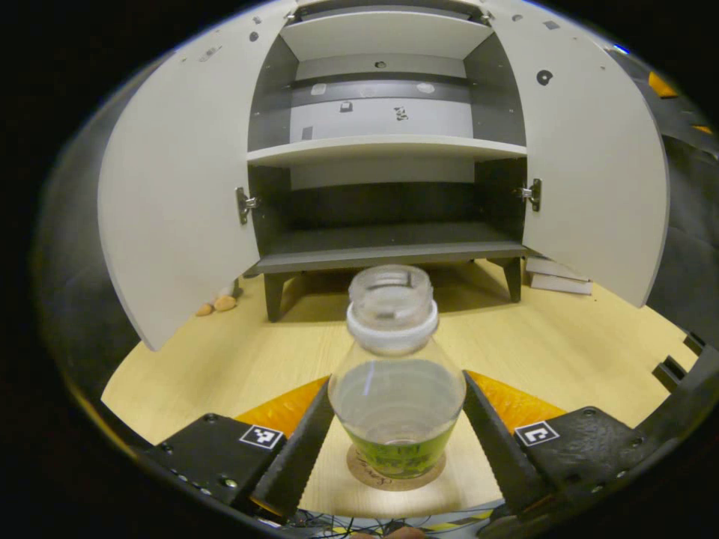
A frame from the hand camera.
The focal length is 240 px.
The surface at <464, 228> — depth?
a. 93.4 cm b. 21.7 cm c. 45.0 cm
c

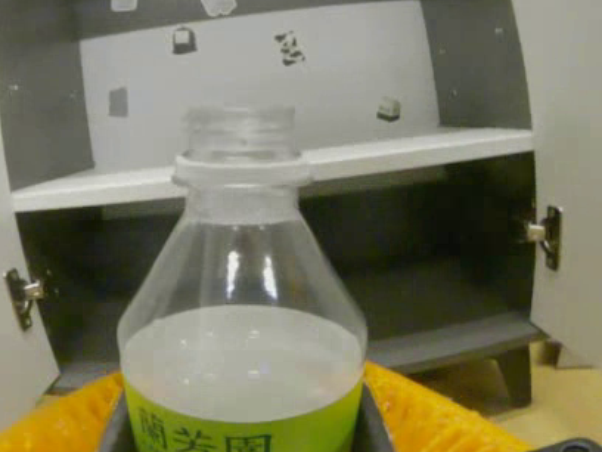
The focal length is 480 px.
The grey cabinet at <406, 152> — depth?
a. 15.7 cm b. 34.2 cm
b

